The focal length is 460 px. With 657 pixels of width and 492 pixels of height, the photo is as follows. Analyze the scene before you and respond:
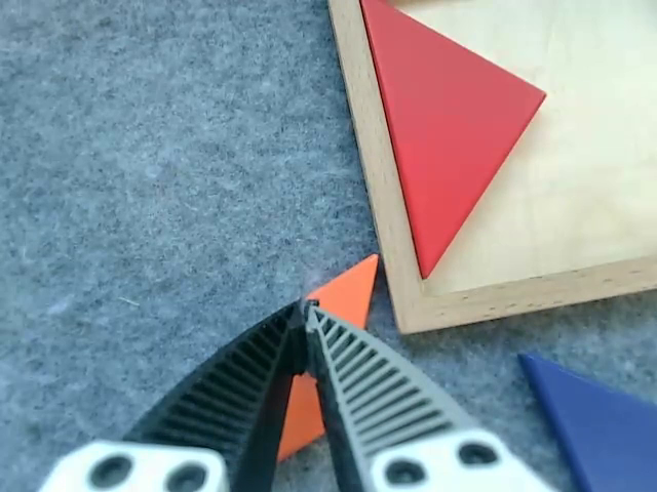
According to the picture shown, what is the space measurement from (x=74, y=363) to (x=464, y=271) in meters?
0.122

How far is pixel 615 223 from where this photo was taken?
5.52 inches

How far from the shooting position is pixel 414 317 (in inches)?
5.21

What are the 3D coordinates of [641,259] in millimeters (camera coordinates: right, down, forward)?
(92, 4, 138)

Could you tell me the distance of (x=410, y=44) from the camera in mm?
145

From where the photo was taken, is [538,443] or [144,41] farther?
[144,41]

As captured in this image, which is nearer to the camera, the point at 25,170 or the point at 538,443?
the point at 538,443

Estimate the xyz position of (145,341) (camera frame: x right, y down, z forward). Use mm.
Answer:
(-56, 29, 143)

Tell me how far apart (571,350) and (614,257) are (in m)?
0.030

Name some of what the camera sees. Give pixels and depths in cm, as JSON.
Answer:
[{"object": "red triangle", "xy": [441, 114], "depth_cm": 14.1}, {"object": "tray", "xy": [395, 236], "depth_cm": 13.7}]

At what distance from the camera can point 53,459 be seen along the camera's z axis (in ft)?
0.450

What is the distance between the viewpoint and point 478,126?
0.139m

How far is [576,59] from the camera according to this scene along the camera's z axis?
15.0 cm

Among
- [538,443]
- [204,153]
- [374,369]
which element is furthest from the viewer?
[204,153]

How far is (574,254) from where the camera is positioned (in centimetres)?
13.9

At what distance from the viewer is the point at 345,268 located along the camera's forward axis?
0.472 ft
